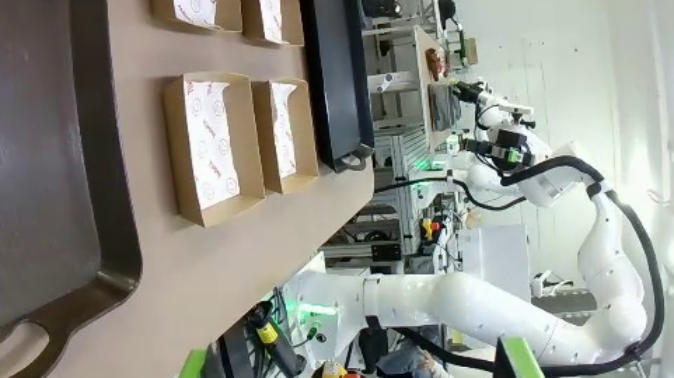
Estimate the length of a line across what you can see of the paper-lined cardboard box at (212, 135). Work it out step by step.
Real size ≈ 15.4 cm
Edge pixels: (205, 73), (223, 221)
Size in pixels = sqrt((223 - 205)^2 + (221 - 73)^2) = 149 px
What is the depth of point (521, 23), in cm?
424.8
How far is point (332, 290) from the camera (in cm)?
105.0
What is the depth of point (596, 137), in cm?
439.3
